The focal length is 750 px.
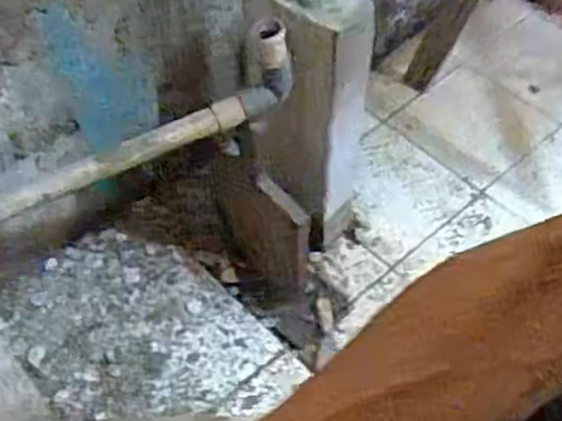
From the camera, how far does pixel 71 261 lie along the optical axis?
5.190 ft

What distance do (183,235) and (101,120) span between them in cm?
32.6

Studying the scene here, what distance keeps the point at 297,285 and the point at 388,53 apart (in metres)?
0.678

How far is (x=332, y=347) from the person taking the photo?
1.529 m

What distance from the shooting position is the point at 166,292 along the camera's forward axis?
1.542m

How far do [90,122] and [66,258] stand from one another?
338 mm

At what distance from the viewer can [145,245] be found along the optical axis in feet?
5.257

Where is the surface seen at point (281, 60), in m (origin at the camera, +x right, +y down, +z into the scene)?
(0.000, -0.233, 1.171)

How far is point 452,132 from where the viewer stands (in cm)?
189.8

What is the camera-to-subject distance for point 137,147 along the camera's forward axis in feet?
3.916

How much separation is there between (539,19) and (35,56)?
53.34 inches

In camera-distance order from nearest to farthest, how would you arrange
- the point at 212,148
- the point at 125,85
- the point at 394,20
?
the point at 125,85 < the point at 212,148 < the point at 394,20

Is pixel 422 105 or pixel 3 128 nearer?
pixel 3 128

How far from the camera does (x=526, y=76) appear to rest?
1.977 metres

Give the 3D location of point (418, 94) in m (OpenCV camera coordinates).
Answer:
(0.359, -0.303, 1.983)

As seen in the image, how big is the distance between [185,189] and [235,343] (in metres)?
0.360

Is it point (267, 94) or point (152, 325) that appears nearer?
point (267, 94)

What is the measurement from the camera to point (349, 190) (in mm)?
1760

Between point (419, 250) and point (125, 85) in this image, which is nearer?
point (125, 85)

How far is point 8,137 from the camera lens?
1308mm

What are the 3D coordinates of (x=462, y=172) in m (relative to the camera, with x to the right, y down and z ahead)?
(0.434, -0.090, 1.816)

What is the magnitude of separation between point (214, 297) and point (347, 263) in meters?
0.303

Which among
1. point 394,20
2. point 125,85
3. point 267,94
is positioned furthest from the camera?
point 394,20
